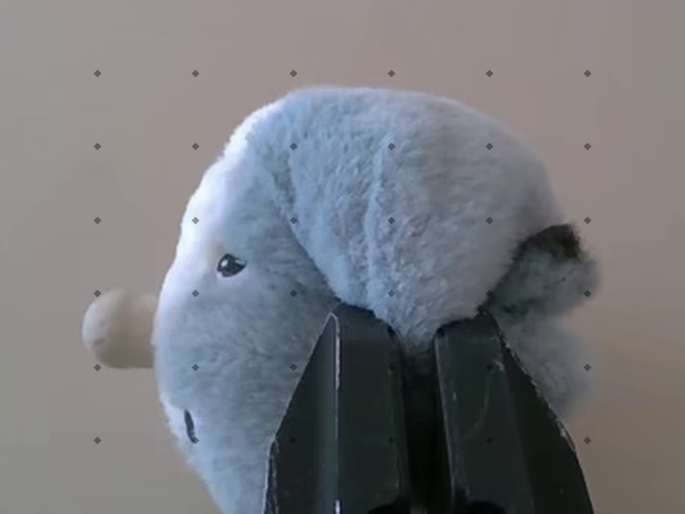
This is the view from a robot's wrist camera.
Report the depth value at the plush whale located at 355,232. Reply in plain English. About 4.4 in from the camera.
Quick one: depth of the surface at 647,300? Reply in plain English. It's about 6.9 in away.
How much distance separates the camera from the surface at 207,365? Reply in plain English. Roughly 4.7 in from the viewpoint.
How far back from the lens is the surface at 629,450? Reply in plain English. About 6.1 in from the camera.
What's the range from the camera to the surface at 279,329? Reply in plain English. I'd say 4.6 in.
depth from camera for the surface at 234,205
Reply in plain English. 4.8 in, roughly.
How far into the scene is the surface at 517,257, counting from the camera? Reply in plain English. 4.6 in from the camera.
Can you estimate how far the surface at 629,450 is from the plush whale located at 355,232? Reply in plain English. Approximately 3.4 in.
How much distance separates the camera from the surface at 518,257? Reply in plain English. Maybe 4.6 in.
